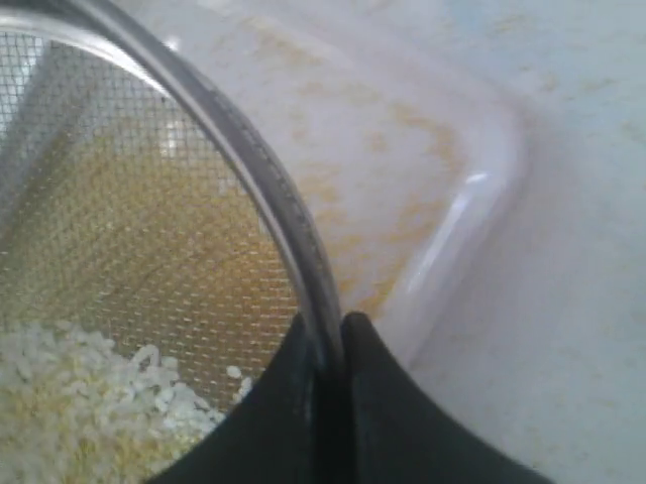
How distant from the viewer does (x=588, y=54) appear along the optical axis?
0.583 feet

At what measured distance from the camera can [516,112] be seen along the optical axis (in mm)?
181

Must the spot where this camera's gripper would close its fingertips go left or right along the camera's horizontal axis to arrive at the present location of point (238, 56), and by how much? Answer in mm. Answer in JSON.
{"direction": "left", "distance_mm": 34}

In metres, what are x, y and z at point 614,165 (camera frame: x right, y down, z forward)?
(0.104, -0.020, 0.179)

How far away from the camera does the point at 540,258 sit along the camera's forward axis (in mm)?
185

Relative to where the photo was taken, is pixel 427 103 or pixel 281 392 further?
pixel 427 103

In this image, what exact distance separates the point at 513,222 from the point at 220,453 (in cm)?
14.9

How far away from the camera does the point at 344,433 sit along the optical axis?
0.092 metres

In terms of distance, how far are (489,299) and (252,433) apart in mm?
138

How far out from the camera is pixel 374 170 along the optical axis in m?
0.190

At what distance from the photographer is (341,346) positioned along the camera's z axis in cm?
9.6

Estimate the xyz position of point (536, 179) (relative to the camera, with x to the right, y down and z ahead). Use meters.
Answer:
(0.078, -0.015, 0.183)

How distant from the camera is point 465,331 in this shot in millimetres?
191

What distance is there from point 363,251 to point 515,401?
0.080 m

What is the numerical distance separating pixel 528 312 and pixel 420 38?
10.9 cm

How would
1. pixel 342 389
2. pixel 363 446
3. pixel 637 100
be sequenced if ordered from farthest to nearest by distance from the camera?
pixel 637 100 → pixel 342 389 → pixel 363 446

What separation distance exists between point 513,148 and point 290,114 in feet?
0.275

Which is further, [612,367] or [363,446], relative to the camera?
[612,367]

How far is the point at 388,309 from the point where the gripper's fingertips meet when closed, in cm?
7.6

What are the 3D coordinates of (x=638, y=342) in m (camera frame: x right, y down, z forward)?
(0.115, 0.044, 0.183)

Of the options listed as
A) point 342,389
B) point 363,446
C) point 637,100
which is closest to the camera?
point 363,446

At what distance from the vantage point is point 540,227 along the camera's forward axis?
0.184 meters

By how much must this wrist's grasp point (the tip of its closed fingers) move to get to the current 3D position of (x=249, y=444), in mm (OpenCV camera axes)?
(-11, -3, -52)

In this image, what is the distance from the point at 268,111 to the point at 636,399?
6.85 inches

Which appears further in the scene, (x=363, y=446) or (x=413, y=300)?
(x=413, y=300)

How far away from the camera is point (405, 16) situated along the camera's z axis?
184 mm

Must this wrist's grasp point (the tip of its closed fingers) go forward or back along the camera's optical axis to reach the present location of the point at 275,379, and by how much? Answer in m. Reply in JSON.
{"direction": "back", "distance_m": 0.033}
